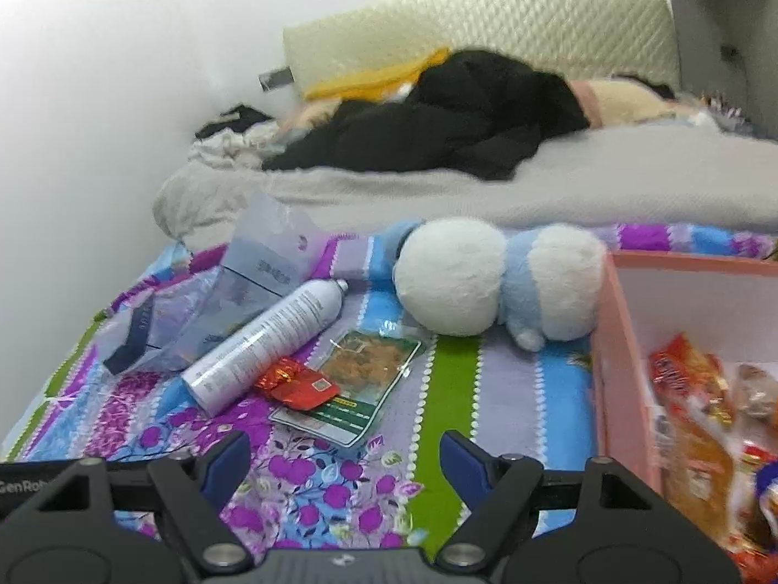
1. If I poke the right side of the white-and-blue plush toy at (x=462, y=276), as seen in the image, does it move closer to the white spray can at (x=273, y=335)?
yes
2. If you tore the picture into two strips with a vertical tear separating the white-and-blue plush toy at (x=462, y=276) from the white spray can at (x=273, y=335), which strip would the white-and-blue plush toy at (x=462, y=276) be on, the left or right strip?
right
